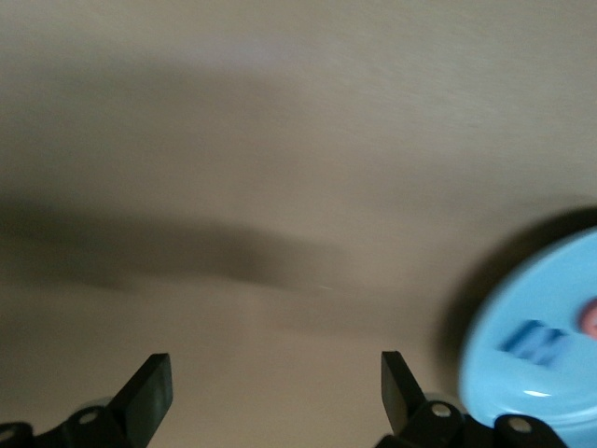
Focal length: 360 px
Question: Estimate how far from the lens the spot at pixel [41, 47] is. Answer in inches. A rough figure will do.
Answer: 7 in

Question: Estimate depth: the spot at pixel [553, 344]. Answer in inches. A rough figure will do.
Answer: 10 in

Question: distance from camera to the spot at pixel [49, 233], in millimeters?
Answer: 210 mm

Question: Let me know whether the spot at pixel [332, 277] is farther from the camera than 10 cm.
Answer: Yes

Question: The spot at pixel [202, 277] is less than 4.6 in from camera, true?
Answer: No

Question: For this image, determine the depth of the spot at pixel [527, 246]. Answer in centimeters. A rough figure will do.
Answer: 23 cm

